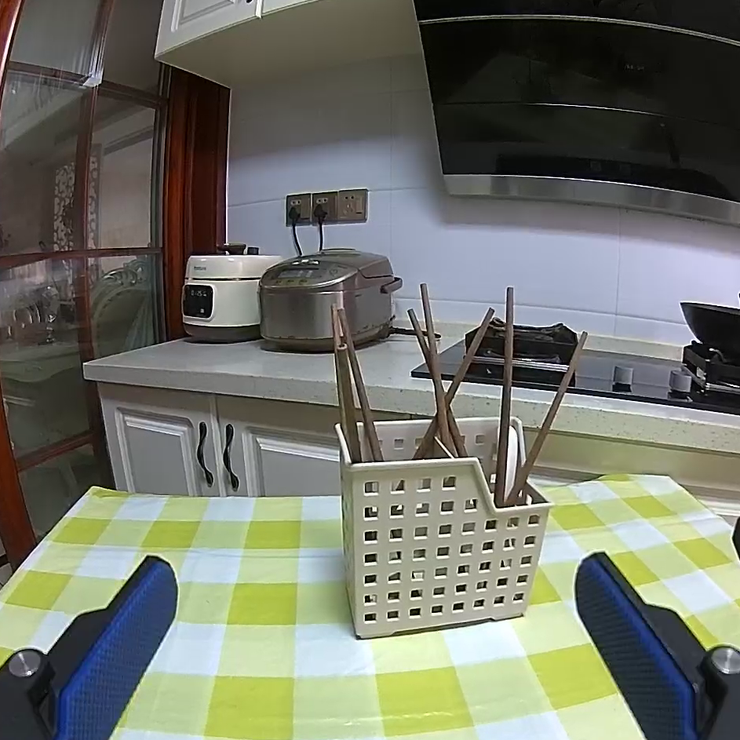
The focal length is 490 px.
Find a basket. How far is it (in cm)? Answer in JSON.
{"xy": [432, 554], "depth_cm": 32.7}
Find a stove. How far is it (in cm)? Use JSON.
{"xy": [707, 380], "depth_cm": 74.1}
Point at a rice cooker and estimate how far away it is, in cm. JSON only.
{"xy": [223, 285], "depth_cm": 110.8}
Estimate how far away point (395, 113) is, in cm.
114.1
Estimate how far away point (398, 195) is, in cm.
121.4
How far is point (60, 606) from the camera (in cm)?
34.4
